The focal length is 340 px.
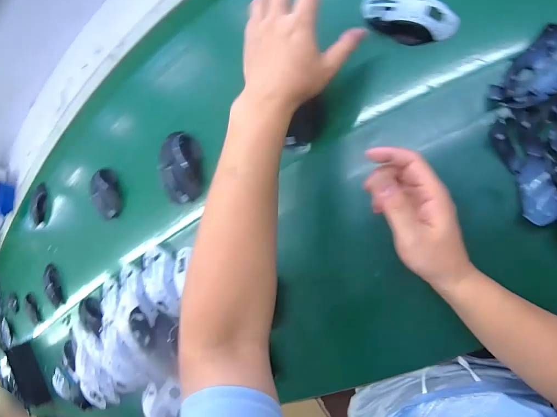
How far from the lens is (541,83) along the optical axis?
10.69 inches

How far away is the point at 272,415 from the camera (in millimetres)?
229

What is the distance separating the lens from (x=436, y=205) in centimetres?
27.4

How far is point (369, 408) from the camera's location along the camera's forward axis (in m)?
0.454

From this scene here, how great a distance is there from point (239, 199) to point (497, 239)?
27.5 cm

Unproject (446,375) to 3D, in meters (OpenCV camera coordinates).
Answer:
(0.223, 0.227, 0.376)

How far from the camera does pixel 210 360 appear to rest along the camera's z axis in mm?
261

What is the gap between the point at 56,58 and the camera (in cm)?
79.1

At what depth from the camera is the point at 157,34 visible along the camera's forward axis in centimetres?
56.4

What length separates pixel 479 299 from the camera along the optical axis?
0.907 feet

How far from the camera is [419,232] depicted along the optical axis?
0.272m

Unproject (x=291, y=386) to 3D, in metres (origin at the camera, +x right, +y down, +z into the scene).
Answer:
(0.011, 0.246, 0.423)

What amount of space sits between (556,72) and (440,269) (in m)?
0.264

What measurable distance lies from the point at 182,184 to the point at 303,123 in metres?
0.203

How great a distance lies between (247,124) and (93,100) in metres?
0.564

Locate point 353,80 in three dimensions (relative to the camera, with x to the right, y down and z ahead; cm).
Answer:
(8.9, -16.2, 39.5)
